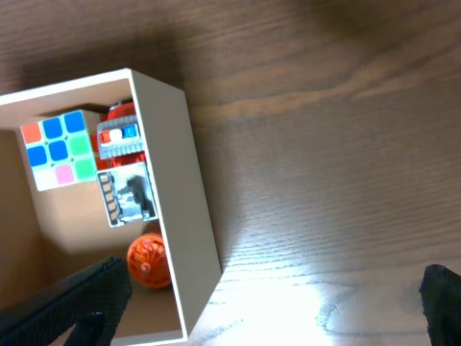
1. Q: how far are the fingertips from the colourful puzzle cube at (57, 137)?
Around 243 millimeters.
2. Give the straight-line distance between the round orange lattice toy at (146, 256) and the tool tip.
Around 221 millimeters.
